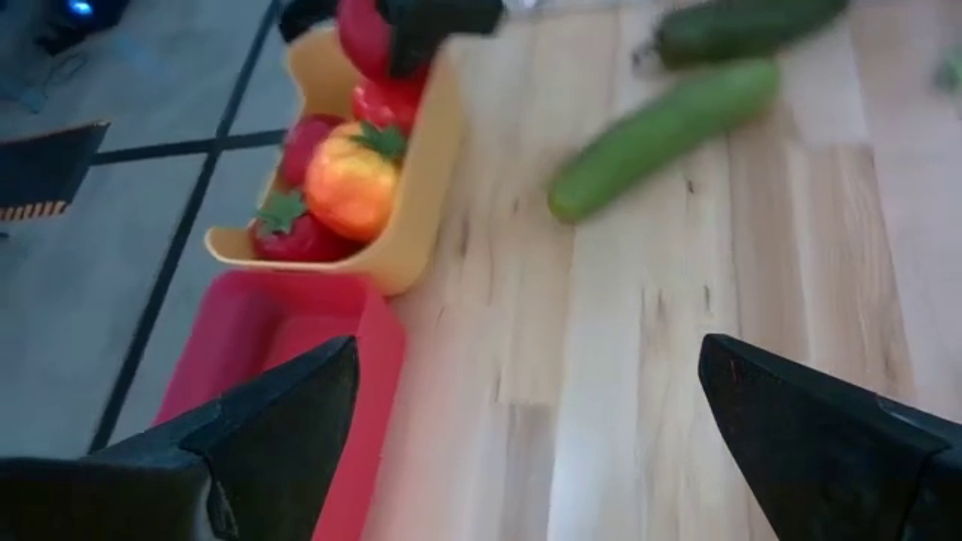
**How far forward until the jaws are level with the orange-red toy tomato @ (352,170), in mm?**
198 mm

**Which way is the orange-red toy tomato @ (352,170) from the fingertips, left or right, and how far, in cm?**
9.1 cm to the left

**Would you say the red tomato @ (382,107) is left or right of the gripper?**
Left

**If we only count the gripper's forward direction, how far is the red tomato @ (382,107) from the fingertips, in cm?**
27.2 cm

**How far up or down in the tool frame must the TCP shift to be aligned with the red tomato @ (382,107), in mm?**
50 mm up

